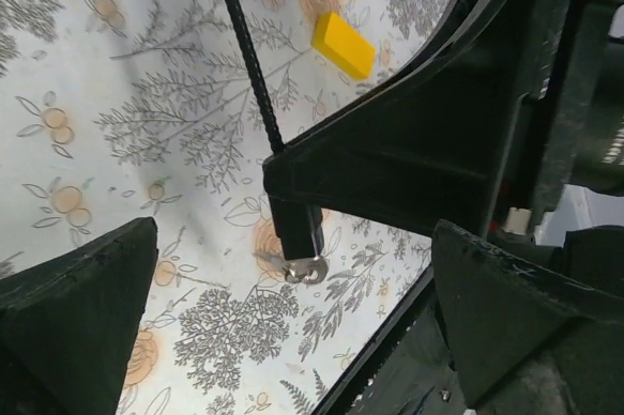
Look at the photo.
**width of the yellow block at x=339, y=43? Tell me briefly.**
Side to side, the width of the yellow block at x=339, y=43 is about 1.1 in.

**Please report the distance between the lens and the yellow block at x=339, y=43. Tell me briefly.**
In camera coordinates, the yellow block at x=339, y=43 has a depth of 12.4 in.

